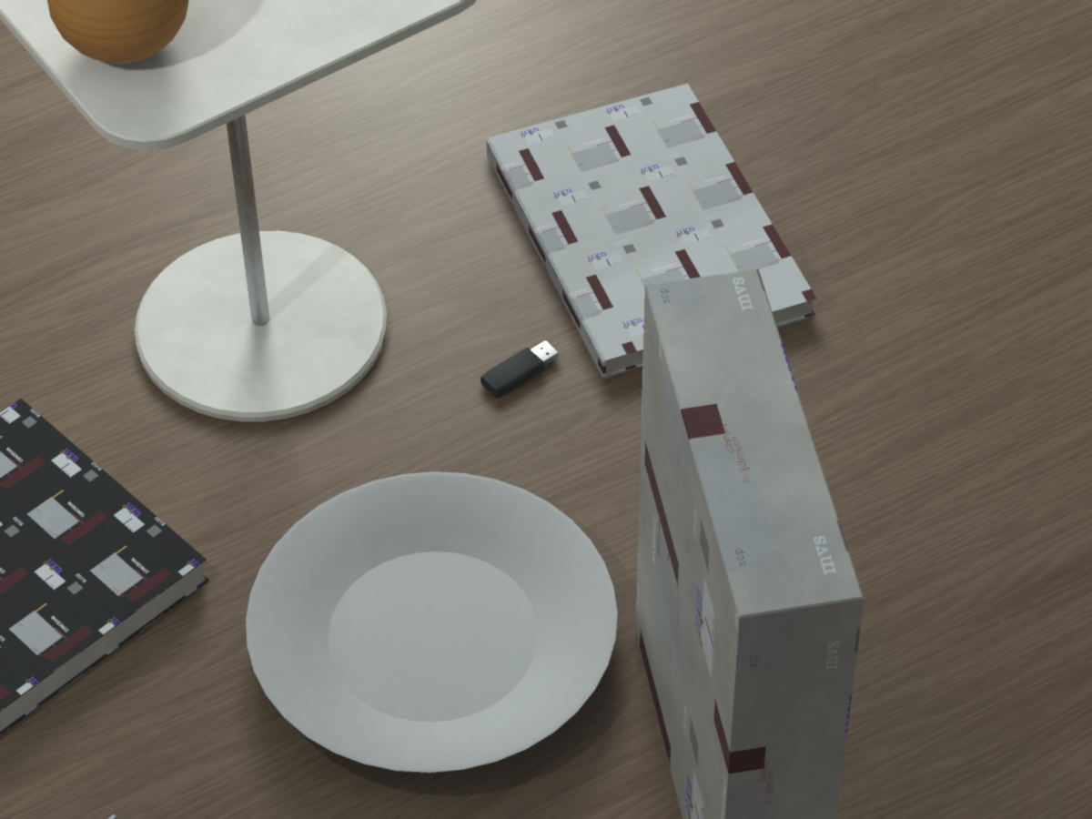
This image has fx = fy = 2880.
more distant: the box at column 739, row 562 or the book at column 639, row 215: The book.
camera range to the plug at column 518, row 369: 1.67 meters.
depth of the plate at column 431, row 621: 1.56 meters.
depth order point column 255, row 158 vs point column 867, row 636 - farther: Point column 255, row 158.
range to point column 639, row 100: 1.81 meters.
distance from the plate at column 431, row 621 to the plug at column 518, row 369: 0.18 meters.
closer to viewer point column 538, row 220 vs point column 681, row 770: Point column 681, row 770.
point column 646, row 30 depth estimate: 1.87 meters.
